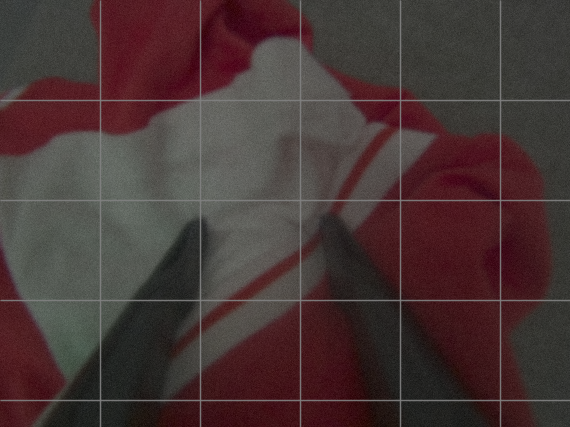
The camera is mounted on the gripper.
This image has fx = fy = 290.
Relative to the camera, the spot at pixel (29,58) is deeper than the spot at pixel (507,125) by 4.2 centimetres.
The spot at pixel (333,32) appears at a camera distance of 9.7 centimetres.
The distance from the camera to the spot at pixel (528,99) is 8.8 centimetres.
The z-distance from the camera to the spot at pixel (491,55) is 9.0 centimetres.
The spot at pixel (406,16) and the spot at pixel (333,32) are 2.4 centimetres apart.
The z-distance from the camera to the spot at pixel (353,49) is 9.6 centimetres.
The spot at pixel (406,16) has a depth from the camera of 9.4 centimetres.
